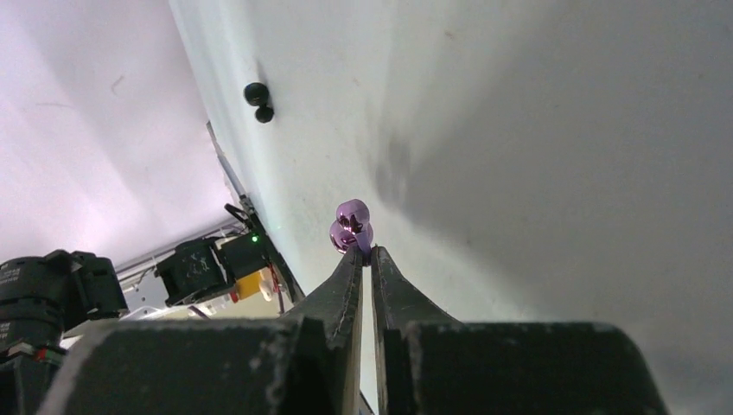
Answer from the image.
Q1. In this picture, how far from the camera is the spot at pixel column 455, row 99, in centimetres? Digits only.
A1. 9.7

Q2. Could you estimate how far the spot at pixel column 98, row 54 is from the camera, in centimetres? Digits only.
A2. 57.3

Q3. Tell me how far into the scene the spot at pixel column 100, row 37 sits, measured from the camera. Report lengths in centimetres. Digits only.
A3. 56.0

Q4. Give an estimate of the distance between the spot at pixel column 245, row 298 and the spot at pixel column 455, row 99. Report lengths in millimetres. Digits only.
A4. 1132

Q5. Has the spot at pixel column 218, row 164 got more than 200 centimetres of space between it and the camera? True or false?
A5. False.

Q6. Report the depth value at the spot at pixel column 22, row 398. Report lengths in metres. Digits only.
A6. 0.259

